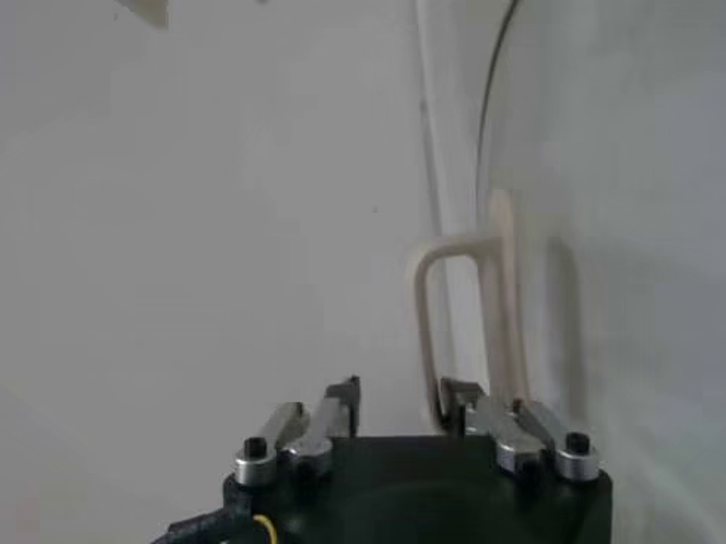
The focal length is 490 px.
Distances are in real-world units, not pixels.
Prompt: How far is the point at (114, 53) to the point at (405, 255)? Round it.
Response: approx. 0.38 m

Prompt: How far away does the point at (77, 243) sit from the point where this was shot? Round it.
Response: approx. 0.56 m

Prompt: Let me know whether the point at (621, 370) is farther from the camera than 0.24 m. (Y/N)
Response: N

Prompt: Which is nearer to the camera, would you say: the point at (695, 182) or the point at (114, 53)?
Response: the point at (695, 182)

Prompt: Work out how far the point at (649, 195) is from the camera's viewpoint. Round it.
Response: approx. 0.15 m

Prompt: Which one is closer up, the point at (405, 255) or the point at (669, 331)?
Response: the point at (669, 331)

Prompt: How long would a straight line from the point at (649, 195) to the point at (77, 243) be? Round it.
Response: approx. 0.59 m

